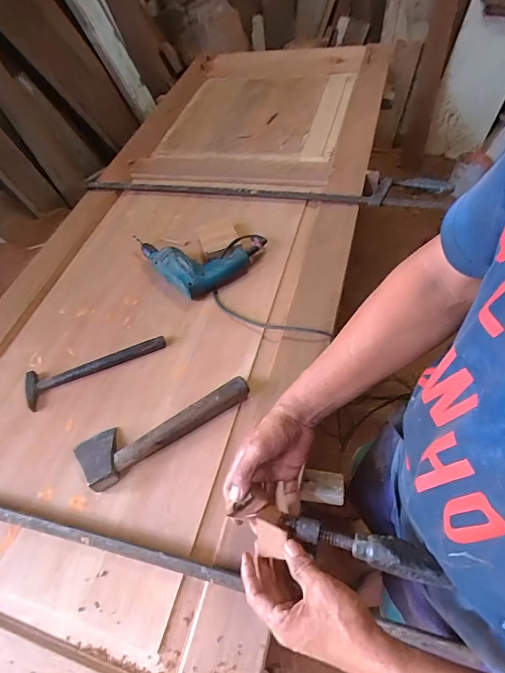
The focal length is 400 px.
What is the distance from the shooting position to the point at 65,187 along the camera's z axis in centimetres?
160.4

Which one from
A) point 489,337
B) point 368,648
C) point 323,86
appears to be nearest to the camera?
point 489,337

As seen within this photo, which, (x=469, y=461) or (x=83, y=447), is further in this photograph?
(x=83, y=447)

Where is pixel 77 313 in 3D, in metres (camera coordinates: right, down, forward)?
(-0.402, -0.053, 0.903)

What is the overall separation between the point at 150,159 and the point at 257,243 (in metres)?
0.603

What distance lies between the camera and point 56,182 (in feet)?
5.175

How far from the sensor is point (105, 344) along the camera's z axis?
0.854 m

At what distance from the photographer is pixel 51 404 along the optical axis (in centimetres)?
76.5

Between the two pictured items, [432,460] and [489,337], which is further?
[432,460]

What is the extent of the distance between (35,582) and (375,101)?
158.7cm

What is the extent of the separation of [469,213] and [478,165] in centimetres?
232.2

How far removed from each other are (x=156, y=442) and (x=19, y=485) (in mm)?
256

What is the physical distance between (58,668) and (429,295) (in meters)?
0.667

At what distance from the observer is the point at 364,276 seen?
1087mm

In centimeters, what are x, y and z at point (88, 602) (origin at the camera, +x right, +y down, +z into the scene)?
(-23.6, 38.2, 56.2)

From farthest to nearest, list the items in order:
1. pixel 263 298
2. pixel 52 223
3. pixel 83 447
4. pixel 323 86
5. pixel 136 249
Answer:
pixel 52 223
pixel 323 86
pixel 136 249
pixel 263 298
pixel 83 447

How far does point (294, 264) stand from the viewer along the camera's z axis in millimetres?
930

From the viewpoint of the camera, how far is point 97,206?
3.971ft

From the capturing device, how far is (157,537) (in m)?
0.602

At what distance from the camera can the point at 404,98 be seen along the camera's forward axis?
239.4 cm

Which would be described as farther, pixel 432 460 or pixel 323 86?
pixel 323 86

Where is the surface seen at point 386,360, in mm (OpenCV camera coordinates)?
(156, 28, 465)

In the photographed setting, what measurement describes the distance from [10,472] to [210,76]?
163.3cm
